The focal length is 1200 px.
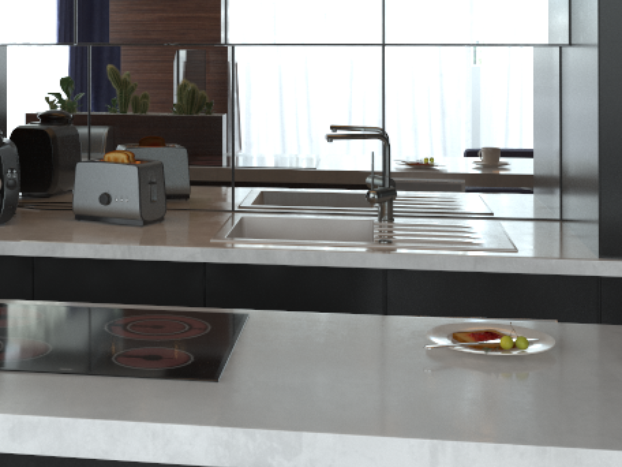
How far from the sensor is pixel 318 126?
13.2 ft

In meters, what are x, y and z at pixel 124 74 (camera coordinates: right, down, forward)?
(-0.63, -0.53, 4.04)

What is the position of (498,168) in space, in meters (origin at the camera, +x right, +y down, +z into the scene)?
(0.60, -0.21, 4.02)

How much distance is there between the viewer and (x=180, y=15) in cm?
380

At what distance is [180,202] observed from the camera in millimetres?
4096

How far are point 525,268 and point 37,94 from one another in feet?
5.73

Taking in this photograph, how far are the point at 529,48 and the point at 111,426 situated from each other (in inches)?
96.8

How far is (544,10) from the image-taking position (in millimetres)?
3739

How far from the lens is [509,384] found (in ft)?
7.11

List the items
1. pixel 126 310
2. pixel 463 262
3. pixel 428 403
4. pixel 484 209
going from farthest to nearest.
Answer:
pixel 484 209 > pixel 463 262 > pixel 126 310 > pixel 428 403

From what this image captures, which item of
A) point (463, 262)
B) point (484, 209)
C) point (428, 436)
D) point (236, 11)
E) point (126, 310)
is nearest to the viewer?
point (428, 436)

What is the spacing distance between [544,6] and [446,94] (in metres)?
0.45

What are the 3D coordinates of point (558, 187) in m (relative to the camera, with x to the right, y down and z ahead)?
(0.79, -0.15, 4.02)

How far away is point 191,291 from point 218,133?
78cm

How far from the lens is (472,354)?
236 cm

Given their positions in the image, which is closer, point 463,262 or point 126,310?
point 126,310

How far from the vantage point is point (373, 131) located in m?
4.02

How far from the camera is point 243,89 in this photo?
13.2 feet

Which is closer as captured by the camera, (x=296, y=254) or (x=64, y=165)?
(x=296, y=254)

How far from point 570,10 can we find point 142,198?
142 cm

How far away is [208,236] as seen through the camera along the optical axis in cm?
358

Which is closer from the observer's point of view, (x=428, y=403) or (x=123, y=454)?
(x=123, y=454)

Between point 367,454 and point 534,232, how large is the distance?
2016 mm
